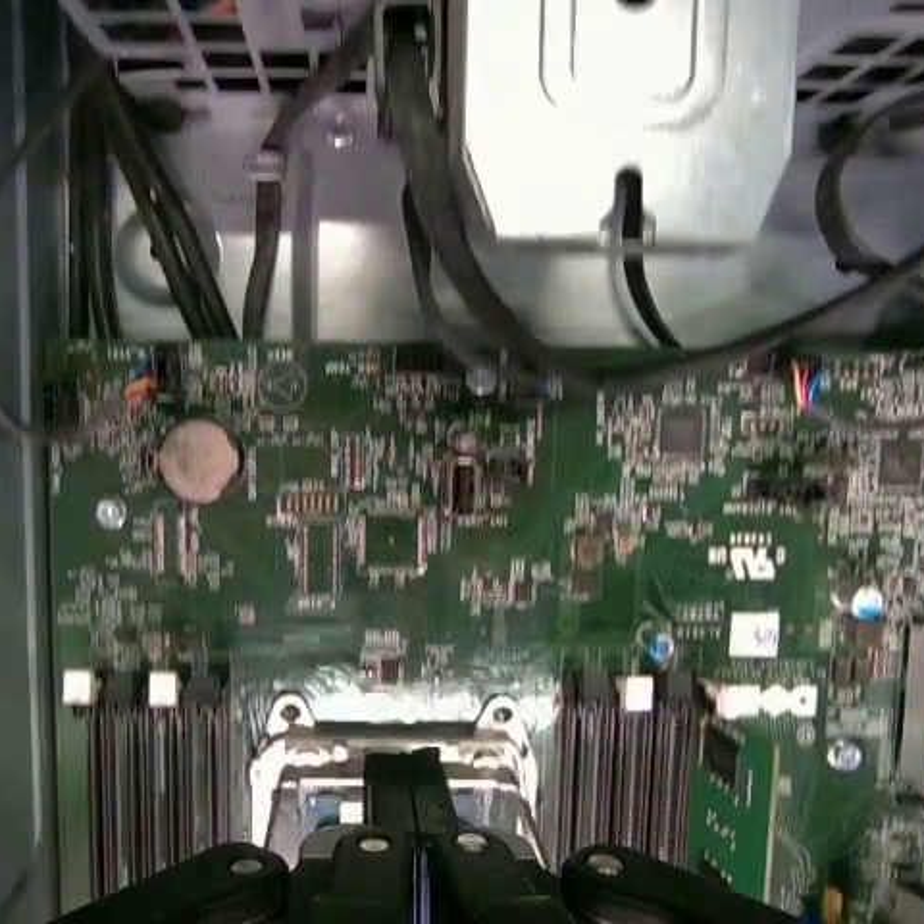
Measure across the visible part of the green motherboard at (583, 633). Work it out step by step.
Physical size ≈ 22.4 cm
Opposite edges: (55, 626), (904, 638)
Apparent size = √((904 - 55)² + (638 - 626)²) = 849 px
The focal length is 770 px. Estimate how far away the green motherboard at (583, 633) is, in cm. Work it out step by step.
Distance from the camera = focal length × physical size / apparent size = 770 × 22.4 / 849 = 20.3 cm
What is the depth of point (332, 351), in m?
0.193
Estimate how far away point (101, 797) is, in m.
0.200
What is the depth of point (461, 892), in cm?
9.2
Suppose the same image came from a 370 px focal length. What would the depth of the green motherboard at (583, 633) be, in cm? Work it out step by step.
Distance from the camera = focal length × physical size / apparent size = 370 × 22.4 / 849 = 9.8 cm
